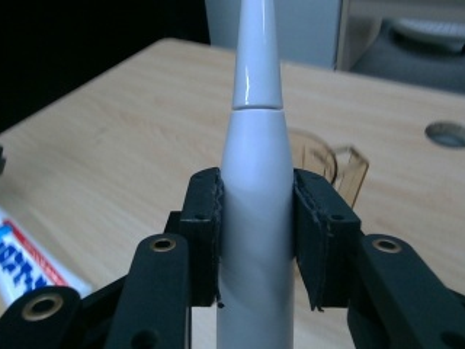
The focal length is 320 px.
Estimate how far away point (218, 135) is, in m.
0.410
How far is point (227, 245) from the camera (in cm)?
9.1
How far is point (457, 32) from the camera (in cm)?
143.5
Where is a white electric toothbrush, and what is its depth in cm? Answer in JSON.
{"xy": [256, 279], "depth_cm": 8.8}
